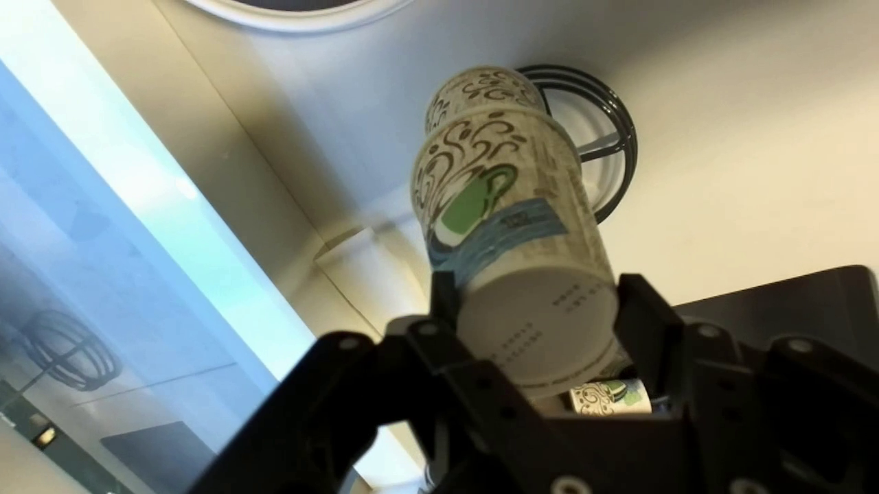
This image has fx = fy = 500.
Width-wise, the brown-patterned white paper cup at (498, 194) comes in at five centimetres.
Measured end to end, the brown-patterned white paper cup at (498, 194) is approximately eleven centimetres.
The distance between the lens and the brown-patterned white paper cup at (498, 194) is seventeen centimetres.
